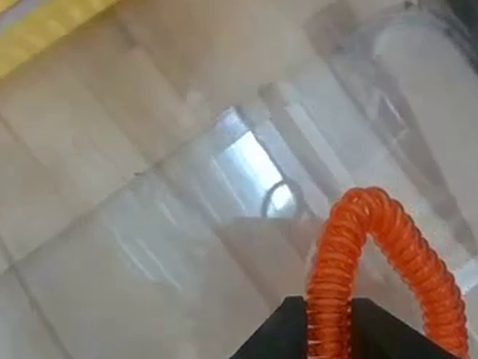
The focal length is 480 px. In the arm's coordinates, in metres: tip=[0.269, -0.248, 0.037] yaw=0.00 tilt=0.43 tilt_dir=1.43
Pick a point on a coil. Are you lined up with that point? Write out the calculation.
Coil: pixel (328, 296)
Spot straight below the gripper: (330, 312)
Gap right in the picture ≈ -0.001 m
Gap up in the picture ≈ 0.003 m
Picture right, in the arm's axes = (cos(yaw), sin(yaw)) = (cos(0.00), sin(0.00)) = (1.000, 0.000)
Picture up, in the arm's axes = (-sin(yaw), cos(yaw)) = (0.000, 1.000)
Move = gap right × picture right + gap up × picture up = -0.001 × (1.000, 0.000) + 0.003 × (0.000, 1.000) = (-0.001, 0.003) m
New position = tip + move = (0.269, -0.248) + (-0.001, 0.003) = (0.268, -0.245) m
Distance to move = √((-0.001)² + 0.003²) = 0.003 m
Lined up (within 0.02 m)? 0.003 < 0.02, so yes
